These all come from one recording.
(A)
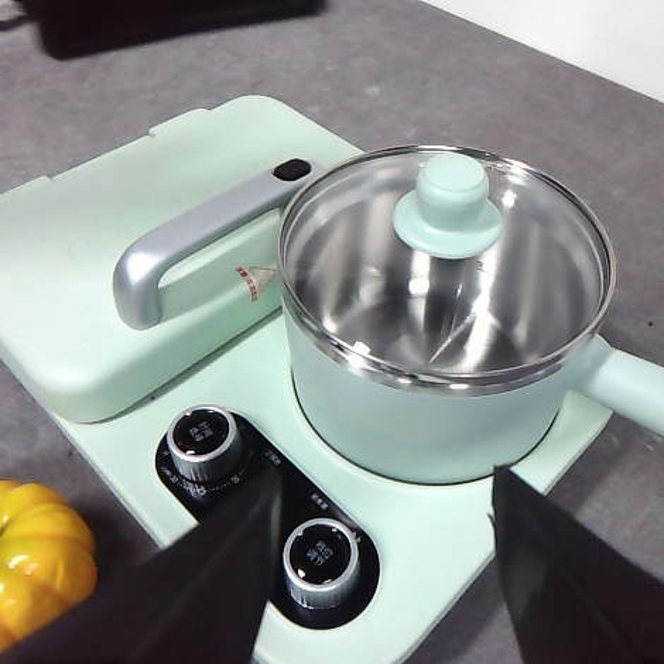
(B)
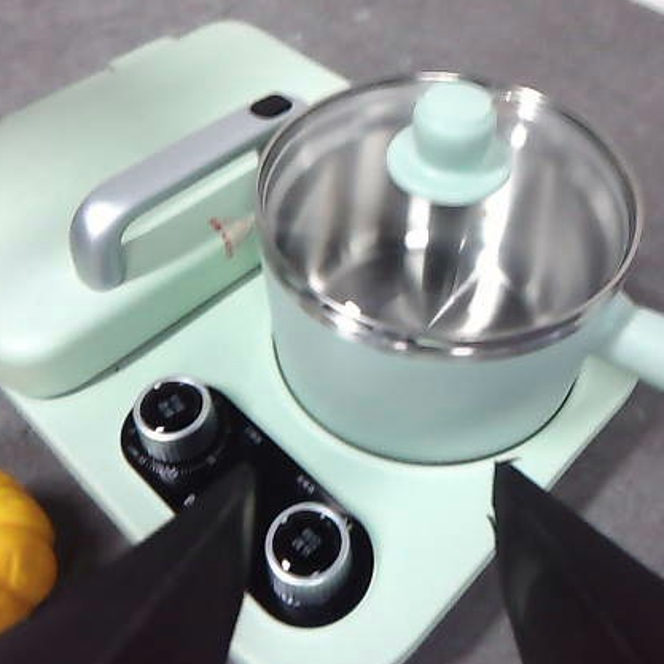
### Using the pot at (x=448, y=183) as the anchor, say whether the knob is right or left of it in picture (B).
Left

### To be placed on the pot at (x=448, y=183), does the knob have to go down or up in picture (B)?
Up

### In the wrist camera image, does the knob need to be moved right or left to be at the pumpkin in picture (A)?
Left

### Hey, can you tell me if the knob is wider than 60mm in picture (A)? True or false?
False

